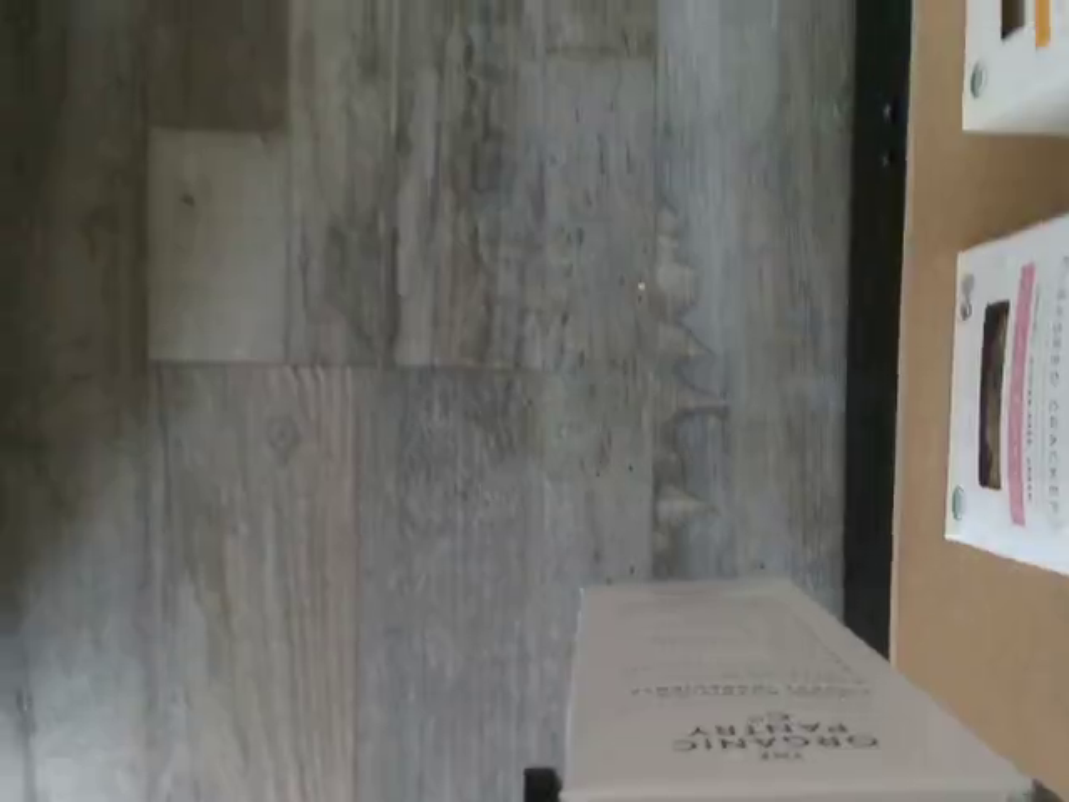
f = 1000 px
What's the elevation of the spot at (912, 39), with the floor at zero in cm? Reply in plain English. It's 6.6 centimeters up.
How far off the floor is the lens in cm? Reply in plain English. It's 48.5 centimeters up.
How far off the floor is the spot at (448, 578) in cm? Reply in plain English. It's 0.0 centimeters up.
